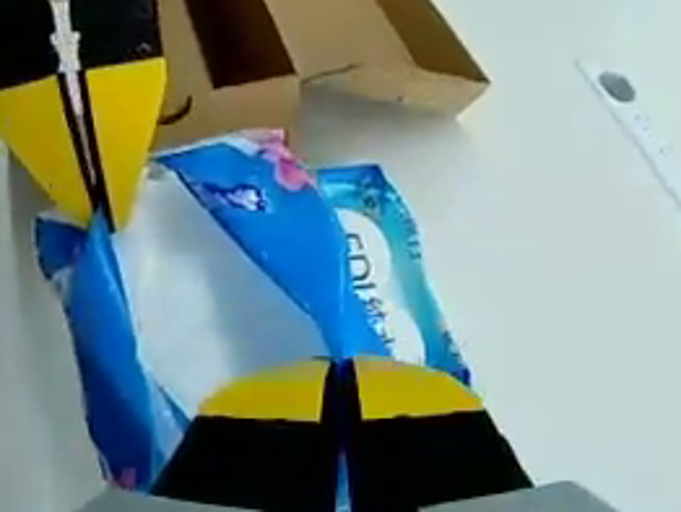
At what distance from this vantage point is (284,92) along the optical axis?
0.29m

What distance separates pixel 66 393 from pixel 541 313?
0.978ft

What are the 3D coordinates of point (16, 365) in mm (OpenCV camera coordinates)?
(-185, 75, 278)

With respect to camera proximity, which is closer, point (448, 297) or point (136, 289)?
point (136, 289)

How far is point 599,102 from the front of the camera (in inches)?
17.92

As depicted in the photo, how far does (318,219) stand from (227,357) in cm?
4.7

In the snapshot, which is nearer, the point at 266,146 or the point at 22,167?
the point at 266,146

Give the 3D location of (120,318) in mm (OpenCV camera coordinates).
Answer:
(-54, 18, 130)

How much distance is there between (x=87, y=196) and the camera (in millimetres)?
131

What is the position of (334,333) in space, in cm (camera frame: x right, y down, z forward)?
(-0.2, 1.9, 13.5)

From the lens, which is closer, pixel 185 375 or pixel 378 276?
pixel 185 375

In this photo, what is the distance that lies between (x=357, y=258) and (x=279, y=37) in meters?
0.14

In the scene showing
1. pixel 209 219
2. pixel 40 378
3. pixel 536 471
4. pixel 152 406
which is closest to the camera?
pixel 152 406

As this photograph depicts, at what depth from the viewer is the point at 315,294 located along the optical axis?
14.0cm

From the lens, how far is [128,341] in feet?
0.42

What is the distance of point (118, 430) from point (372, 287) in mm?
192

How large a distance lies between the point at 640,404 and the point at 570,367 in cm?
6.3

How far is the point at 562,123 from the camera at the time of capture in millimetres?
434

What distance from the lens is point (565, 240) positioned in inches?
15.00

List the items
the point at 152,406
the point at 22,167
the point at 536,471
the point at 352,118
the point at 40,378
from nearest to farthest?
1. the point at 152,406
2. the point at 40,378
3. the point at 536,471
4. the point at 22,167
5. the point at 352,118

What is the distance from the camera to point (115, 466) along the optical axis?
12.3 cm

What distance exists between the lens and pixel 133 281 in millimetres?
141

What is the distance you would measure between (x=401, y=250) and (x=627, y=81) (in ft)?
1.12
